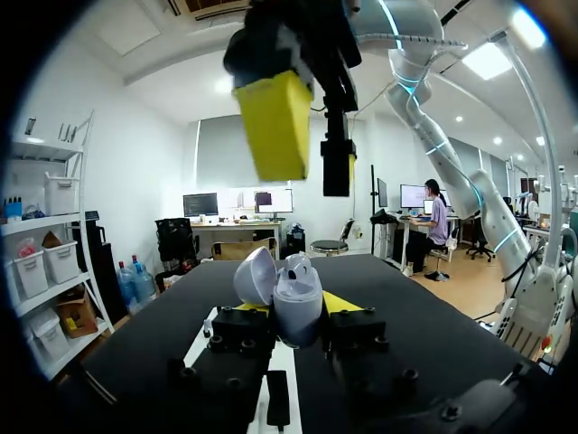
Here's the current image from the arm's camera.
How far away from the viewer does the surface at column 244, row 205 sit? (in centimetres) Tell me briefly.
Maybe 285 cm.
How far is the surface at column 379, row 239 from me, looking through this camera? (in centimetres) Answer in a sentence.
It's about 280 cm away.
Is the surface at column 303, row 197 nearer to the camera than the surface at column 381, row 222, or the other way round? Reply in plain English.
The surface at column 381, row 222, by the look of it.
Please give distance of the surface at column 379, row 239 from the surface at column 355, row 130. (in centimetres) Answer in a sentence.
That's roughly 187 cm.
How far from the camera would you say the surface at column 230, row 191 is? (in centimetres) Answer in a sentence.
The surface at column 230, row 191 sits about 283 cm away.
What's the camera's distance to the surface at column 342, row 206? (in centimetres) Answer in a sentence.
I'd estimate 298 cm.
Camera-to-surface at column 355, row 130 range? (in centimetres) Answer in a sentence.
I'd estimate 292 cm.
